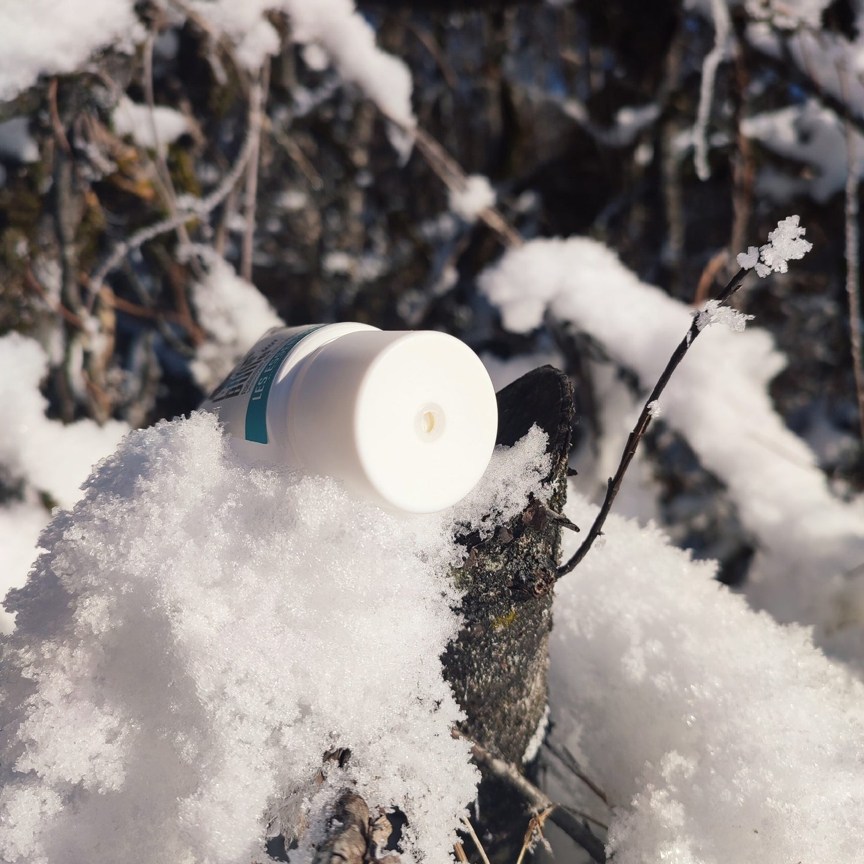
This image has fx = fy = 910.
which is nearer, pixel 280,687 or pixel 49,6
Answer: Pixel 280,687.
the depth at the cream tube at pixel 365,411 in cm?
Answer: 19.2 cm.
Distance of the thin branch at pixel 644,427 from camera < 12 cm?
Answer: No.
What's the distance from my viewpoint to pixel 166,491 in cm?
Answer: 19.9 cm.
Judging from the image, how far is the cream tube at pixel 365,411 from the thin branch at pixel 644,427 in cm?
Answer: 6.2 cm.
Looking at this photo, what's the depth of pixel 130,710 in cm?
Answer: 18.9 cm.
